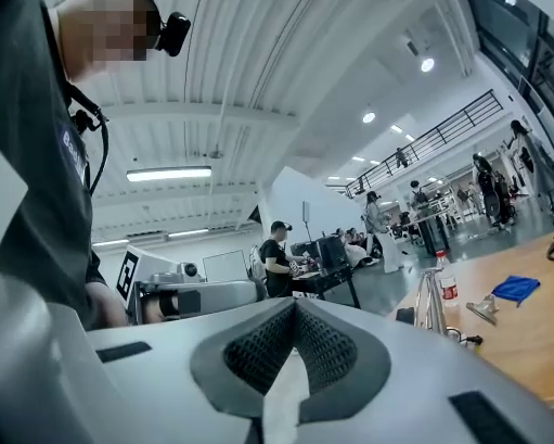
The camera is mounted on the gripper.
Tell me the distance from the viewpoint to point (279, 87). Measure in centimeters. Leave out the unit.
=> 151.6
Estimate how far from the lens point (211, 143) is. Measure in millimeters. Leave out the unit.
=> 2115
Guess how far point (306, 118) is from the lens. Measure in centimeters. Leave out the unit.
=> 179.1
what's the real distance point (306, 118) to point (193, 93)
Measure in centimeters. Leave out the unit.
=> 128.8
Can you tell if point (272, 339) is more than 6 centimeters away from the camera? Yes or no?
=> Yes.
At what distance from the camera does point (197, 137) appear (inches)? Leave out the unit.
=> 76.0
